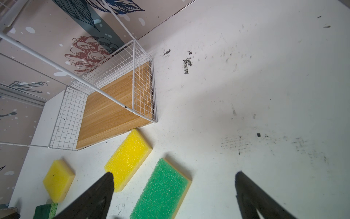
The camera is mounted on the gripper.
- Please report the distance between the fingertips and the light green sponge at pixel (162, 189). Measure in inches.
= 6.0
